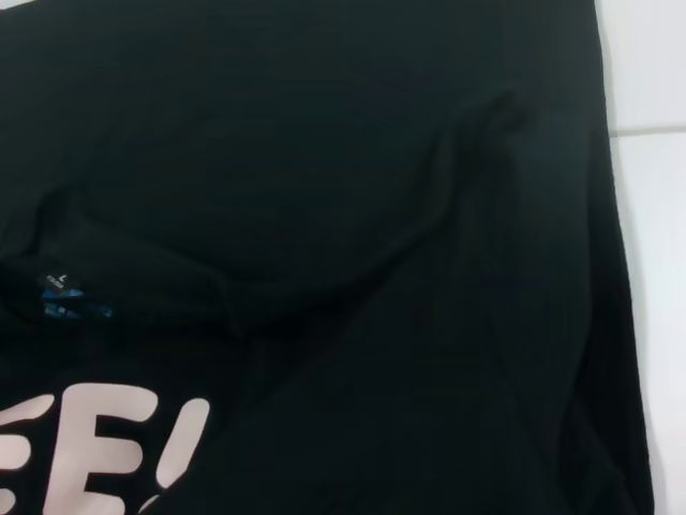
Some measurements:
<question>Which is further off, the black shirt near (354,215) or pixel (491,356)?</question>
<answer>the black shirt near (354,215)</answer>
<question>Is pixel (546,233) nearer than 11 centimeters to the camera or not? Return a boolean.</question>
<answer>false</answer>
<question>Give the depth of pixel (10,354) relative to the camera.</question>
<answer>30.2 centimeters</answer>
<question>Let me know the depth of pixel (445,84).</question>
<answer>33.2 centimeters</answer>
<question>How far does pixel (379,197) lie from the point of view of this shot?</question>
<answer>29.6 centimeters</answer>
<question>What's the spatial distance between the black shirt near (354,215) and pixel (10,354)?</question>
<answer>17.1 centimeters</answer>
